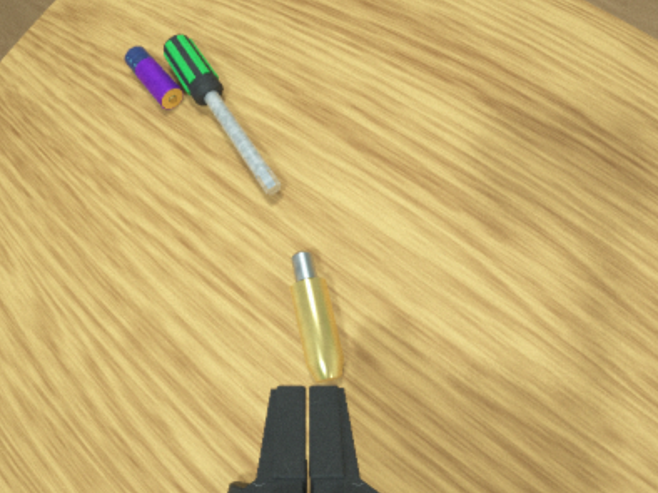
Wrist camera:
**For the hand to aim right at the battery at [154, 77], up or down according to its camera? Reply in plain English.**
To be aimed dead at the battery at [154, 77], I should move in my camera view up.

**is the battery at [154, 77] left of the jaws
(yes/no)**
yes

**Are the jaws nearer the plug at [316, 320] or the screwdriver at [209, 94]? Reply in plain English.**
Considering the plug at [316, 320] and the screwdriver at [209, 94], the one nearest the gripper tips turns out to be the plug.

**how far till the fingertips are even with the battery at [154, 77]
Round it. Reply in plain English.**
Counting only the direction the gripper points, the battery at [154, 77] is ahead of the jaw tips by 18 cm.

